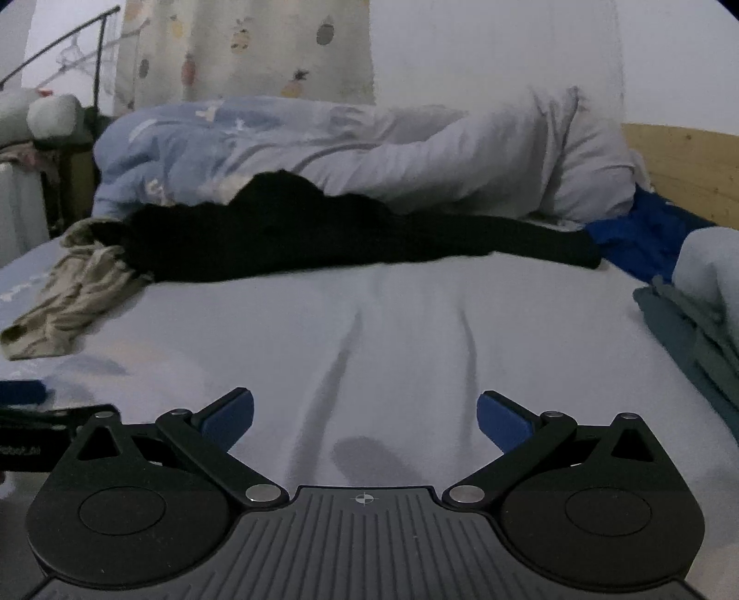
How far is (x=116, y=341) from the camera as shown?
0.26 m

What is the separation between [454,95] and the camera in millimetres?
1035

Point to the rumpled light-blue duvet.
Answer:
(370, 143)

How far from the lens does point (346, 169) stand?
59.6cm

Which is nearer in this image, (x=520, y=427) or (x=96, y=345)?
(x=520, y=427)

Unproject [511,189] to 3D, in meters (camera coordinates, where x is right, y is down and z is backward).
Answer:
(0.307, -0.274, -0.672)

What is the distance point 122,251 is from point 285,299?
275 mm

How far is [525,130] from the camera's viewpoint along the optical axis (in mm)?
621

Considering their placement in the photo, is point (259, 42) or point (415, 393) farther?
point (259, 42)

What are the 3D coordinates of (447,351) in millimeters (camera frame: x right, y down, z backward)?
(60, 26, -260)

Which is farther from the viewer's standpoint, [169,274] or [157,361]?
[169,274]

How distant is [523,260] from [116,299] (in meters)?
0.55

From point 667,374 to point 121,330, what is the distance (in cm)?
50.4

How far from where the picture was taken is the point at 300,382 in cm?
22.6

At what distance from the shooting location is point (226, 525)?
48mm

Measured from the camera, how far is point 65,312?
255 mm

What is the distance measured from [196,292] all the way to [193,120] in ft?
2.16

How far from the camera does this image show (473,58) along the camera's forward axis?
3.155ft
